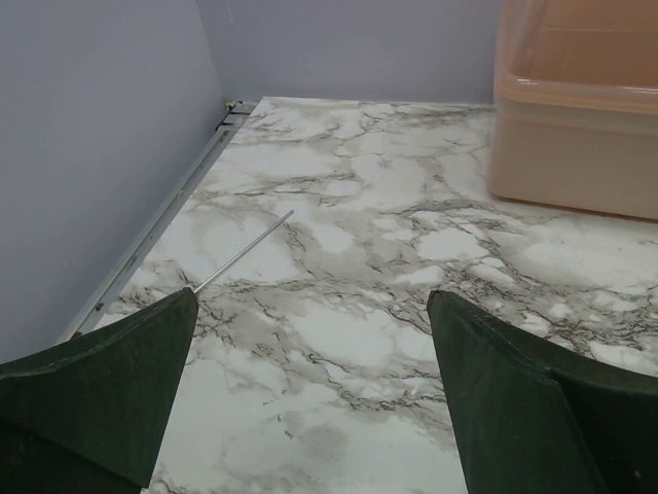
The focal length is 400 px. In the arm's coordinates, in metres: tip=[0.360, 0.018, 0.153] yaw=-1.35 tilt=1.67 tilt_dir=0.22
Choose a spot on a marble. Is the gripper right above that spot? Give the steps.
Marble: at (312, 391)
Spot straight below the gripper: (334, 442)
Gap right in the picture ≈ -0.014 m
Gap up in the picture ≈ 0.033 m
Picture right, in the arm's axes = (cos(yaw), sin(yaw)) = (cos(-1.35), sin(-1.35)) = (0.219, -0.976)
Picture up, in the arm's axes = (-sin(yaw), cos(yaw)) = (0.976, 0.219)
Move = gap right · picture right + gap up · picture up = -0.014 · (0.219, -0.976) + 0.033 · (0.976, 0.219) = (0.029, 0.021) m
Target = tip + move = (0.360, 0.018) + (0.029, 0.021) = (0.389, 0.039) m
Distance to move = √(0.029² + 0.021²) = 0.036 m
Lined up (within 0.02 m)? 0.036 ≥ 0.02, so no
